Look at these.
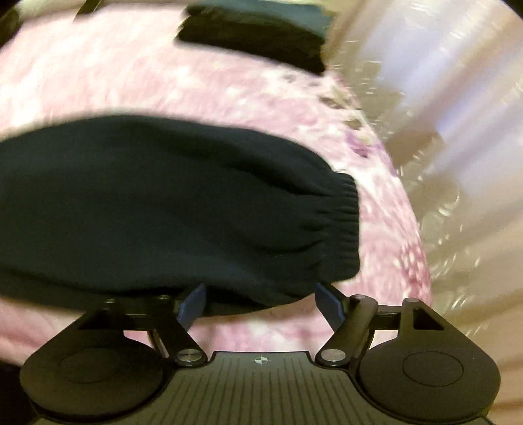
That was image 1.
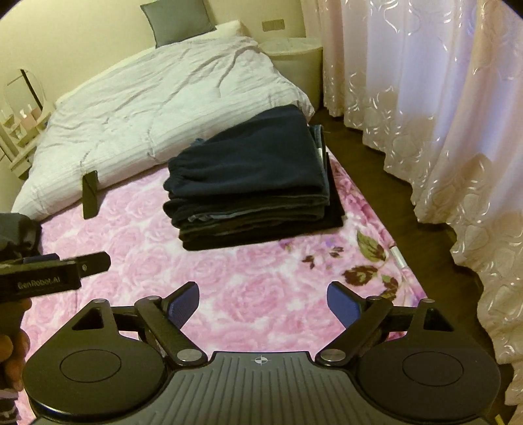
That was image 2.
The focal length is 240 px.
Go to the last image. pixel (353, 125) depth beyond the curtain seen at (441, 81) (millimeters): 797
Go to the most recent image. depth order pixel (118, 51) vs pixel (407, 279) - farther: pixel (118, 51)
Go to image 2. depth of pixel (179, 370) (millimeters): 50
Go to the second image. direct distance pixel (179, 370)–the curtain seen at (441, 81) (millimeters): 915
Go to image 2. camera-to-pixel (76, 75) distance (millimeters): 1104
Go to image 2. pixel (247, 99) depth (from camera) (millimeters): 652
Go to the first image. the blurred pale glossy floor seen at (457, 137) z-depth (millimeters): 595
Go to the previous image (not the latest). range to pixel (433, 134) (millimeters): 698
